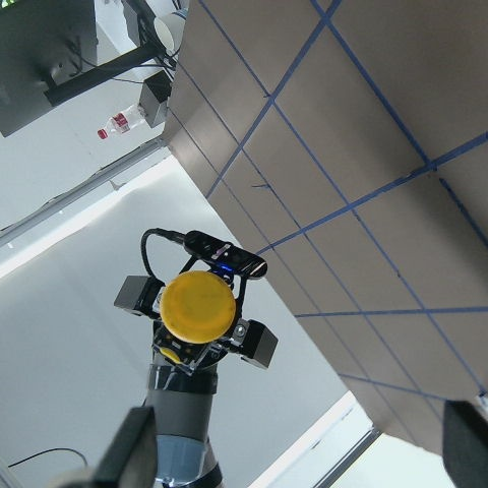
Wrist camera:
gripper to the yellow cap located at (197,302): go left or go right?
Left.

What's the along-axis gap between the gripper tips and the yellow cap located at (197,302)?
Approximately 0.131 m.

